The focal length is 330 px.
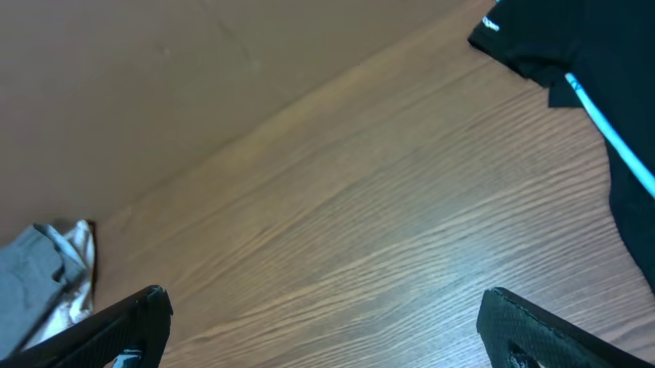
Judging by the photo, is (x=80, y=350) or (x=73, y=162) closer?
(x=80, y=350)

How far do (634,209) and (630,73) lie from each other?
0.542 feet

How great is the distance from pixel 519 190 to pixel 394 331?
221 millimetres

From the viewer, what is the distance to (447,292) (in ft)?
1.220

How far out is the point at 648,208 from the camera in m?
0.320

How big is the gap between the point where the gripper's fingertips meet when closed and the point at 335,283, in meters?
0.360

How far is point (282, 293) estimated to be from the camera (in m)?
0.469

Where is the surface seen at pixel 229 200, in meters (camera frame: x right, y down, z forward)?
(-0.177, 0.034, 0.619)

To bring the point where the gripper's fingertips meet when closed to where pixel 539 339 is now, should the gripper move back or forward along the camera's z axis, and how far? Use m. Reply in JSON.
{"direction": "back", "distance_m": 0.025}

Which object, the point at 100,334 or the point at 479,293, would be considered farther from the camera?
the point at 479,293

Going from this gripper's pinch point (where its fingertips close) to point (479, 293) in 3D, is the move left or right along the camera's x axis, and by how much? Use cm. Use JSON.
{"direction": "right", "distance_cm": 16.8}

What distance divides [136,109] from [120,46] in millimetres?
121

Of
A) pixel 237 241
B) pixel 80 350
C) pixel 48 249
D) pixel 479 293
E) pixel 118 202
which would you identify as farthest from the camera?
pixel 118 202

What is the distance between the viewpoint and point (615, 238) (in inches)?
12.86

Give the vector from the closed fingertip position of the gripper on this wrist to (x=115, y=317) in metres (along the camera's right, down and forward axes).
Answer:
(-0.046, -0.005, -0.023)

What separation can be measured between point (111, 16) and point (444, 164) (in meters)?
0.519

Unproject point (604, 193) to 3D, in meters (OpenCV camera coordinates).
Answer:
(0.298, 0.012, 0.350)

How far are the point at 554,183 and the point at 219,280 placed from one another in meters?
0.487

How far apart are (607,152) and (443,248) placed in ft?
0.686

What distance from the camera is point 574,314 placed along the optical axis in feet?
1.025

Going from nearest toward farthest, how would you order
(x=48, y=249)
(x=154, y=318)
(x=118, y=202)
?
1. (x=154, y=318)
2. (x=48, y=249)
3. (x=118, y=202)

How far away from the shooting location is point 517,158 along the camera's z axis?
411 millimetres

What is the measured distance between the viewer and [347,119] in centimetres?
58.5

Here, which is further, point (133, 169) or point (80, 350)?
point (133, 169)

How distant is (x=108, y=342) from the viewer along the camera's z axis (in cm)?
6.9

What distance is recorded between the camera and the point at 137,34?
1.646 ft

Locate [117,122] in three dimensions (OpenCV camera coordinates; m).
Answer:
(-0.380, -0.111, 0.604)
